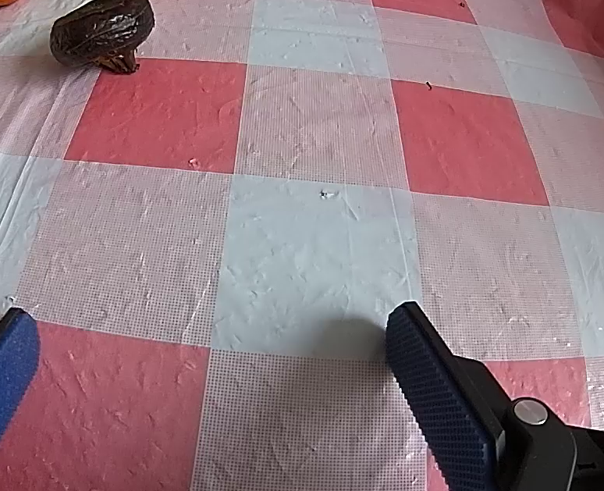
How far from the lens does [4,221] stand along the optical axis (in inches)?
4.96

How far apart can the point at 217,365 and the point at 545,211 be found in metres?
0.123

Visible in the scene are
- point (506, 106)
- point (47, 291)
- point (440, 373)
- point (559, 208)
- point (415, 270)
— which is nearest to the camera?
point (440, 373)

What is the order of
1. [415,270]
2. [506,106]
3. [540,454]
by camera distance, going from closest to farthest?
[540,454] < [415,270] < [506,106]

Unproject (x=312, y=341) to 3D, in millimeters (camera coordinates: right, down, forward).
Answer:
(3, 25, 124)

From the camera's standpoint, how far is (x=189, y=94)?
16.2 cm

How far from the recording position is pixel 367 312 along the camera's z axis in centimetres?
13.0

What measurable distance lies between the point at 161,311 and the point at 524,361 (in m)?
0.104

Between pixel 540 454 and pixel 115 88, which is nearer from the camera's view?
pixel 540 454

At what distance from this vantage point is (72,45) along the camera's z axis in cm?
14.5

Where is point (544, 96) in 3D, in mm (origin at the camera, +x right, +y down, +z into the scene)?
(113, -62, 191)

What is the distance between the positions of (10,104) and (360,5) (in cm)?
16.2

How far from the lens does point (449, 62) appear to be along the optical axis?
19.2 cm

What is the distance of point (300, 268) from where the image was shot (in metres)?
0.134

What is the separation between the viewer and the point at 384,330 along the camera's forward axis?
5.04 inches

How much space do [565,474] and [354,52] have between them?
6.69 inches

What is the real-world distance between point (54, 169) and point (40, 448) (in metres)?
0.088

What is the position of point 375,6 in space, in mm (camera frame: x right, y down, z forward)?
(39, -112, 208)

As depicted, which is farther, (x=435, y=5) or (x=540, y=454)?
(x=435, y=5)

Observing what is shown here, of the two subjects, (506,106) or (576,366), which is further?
(506,106)

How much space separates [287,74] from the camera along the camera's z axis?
0.570ft

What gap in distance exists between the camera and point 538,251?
14.8cm

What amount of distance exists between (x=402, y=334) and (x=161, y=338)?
2.35 inches
